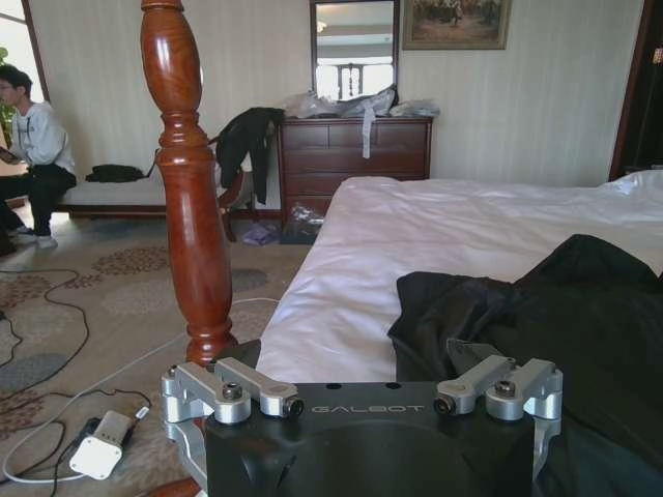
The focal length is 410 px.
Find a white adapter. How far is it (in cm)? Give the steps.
Pixel: (102, 456)
Opposite edges: (89, 435), (121, 455)
Size in the image = sqrt((121 - 89)^2 + (455 - 435)^2) = 38 px
Real size ≈ 9.7 cm
Distance from the camera = focal length * real size / size in the image = 410 * 9.7 / 38 = 104.7 cm
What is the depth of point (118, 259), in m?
2.711
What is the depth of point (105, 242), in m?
3.062
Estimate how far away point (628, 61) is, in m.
3.177
